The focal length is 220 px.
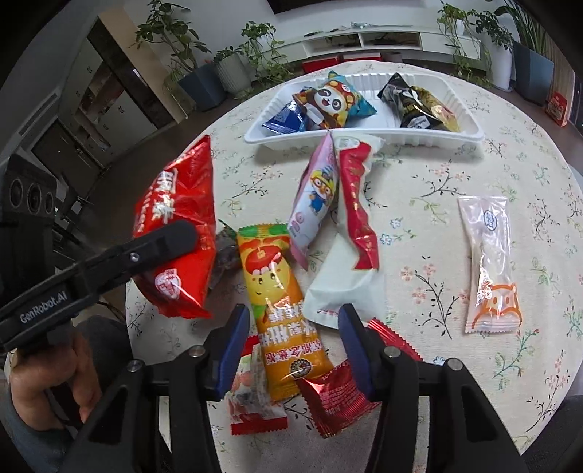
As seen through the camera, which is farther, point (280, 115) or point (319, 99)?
point (280, 115)

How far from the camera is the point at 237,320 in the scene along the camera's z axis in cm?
9.3

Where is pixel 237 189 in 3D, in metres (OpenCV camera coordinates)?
(-0.065, -0.075, 0.252)

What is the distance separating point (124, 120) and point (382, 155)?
406.5 centimetres

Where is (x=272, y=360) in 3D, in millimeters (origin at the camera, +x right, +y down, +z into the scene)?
(-12, 63, 119)

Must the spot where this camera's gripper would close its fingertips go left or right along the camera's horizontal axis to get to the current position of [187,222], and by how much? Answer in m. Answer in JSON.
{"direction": "left", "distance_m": 0.061}

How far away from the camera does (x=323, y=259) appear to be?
16.7 centimetres

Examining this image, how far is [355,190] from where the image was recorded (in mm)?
139

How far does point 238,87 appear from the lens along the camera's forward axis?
176.5 cm

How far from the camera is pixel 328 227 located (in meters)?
0.18

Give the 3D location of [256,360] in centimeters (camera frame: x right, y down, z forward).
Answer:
(-2.2, 6.7, 12.6)

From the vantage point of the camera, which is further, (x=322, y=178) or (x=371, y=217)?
(x=371, y=217)

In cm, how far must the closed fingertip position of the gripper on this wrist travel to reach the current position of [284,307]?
0.8

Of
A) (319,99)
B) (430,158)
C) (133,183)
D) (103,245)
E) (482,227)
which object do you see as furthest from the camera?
(133,183)

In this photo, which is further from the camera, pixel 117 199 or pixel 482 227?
pixel 117 199

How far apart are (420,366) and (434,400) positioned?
0.01 metres

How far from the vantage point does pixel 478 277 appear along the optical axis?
0.11 m

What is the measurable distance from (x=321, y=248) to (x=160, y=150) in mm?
2697

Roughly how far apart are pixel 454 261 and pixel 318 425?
5.57 inches

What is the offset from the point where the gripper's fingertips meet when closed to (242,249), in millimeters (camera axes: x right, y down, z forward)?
(-36, -39, 24)

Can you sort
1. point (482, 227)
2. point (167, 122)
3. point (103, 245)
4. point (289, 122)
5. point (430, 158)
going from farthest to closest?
1. point (167, 122)
2. point (103, 245)
3. point (289, 122)
4. point (430, 158)
5. point (482, 227)

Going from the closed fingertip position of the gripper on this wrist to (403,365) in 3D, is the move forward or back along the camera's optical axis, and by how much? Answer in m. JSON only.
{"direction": "back", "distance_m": 0.066}

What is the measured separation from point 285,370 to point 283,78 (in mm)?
2189

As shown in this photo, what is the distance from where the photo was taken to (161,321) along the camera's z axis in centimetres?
19.5

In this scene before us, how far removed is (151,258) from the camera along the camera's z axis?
0.10 metres

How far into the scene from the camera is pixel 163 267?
0.11 m

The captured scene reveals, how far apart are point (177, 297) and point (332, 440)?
12.5 centimetres
